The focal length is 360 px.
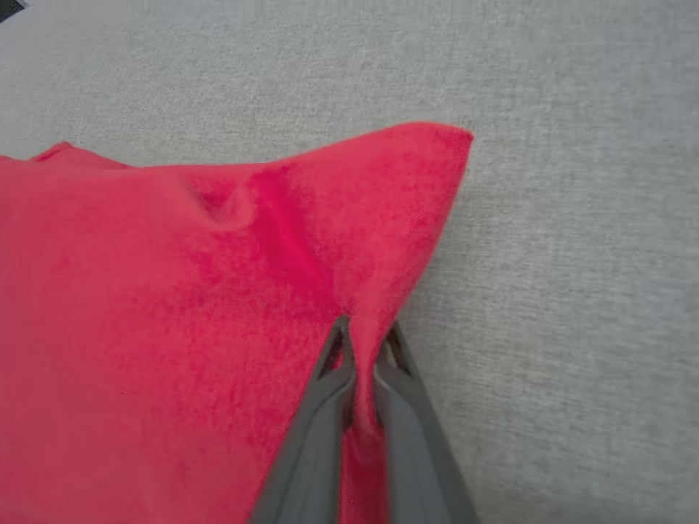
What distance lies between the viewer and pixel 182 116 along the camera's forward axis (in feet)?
0.649

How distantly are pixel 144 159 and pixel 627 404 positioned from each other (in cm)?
22.7

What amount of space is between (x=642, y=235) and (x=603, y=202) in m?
0.015

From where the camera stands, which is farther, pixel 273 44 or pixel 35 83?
pixel 35 83

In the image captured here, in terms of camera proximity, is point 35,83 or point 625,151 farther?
point 35,83

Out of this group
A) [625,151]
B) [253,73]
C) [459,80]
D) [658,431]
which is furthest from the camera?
[253,73]

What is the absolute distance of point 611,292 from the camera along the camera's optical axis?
0.101 metres

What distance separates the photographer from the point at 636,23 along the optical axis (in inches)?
5.28

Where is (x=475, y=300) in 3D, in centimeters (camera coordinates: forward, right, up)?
(11.2, 4.0, -1.2)

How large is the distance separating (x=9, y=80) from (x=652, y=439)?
0.502m

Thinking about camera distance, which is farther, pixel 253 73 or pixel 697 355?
pixel 253 73

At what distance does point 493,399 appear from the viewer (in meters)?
0.100

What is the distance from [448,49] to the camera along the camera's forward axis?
15.7 centimetres

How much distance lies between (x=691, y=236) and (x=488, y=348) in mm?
67

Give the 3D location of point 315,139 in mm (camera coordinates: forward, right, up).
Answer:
(159, -15, 53)

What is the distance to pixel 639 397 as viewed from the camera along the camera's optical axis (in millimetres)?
89

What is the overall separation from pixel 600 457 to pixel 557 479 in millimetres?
13

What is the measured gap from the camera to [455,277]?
0.116m

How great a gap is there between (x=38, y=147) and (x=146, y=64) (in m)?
0.092

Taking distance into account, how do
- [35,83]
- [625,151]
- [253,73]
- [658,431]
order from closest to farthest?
[658,431] → [625,151] → [253,73] → [35,83]

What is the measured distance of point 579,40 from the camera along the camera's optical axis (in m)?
0.138

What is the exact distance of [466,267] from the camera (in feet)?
0.382

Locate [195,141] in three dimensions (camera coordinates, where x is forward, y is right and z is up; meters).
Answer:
(0.185, -0.077, 0.060)
